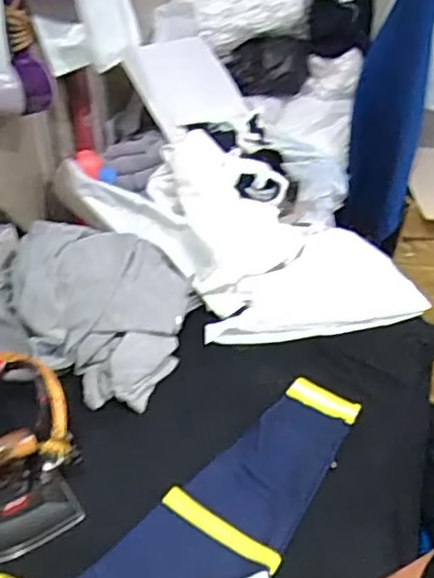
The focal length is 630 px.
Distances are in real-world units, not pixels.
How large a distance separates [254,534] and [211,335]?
404 mm

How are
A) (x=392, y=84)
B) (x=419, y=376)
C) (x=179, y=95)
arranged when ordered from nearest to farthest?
(x=419, y=376) → (x=179, y=95) → (x=392, y=84)

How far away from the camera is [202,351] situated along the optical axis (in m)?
1.07

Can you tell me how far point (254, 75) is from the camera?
5.362ft

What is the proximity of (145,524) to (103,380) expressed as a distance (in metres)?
0.26

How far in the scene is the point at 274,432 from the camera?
2.902 feet

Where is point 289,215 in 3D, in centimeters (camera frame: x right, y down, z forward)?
(14.1, -14.1, 126.4)

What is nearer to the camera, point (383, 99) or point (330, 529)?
point (330, 529)

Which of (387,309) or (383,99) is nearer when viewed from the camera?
(387,309)

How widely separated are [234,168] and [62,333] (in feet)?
1.61

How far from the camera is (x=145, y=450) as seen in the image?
0.86 metres

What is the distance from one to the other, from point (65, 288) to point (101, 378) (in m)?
0.15

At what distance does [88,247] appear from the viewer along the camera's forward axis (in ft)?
3.43

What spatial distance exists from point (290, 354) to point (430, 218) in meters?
0.68

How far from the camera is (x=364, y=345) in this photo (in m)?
1.07

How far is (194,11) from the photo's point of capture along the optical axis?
1.57 m

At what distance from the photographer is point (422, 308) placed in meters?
1.10

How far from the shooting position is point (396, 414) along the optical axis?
0.95 meters

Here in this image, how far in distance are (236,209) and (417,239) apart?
601 mm

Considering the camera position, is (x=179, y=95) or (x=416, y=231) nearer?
(x=179, y=95)

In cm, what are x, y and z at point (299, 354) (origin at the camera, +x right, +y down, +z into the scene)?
(13.7, 11.0, 105.4)

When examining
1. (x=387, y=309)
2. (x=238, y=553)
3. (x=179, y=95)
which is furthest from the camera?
(x=179, y=95)

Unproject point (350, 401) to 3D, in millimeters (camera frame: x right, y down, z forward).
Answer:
(199, 170, 948)
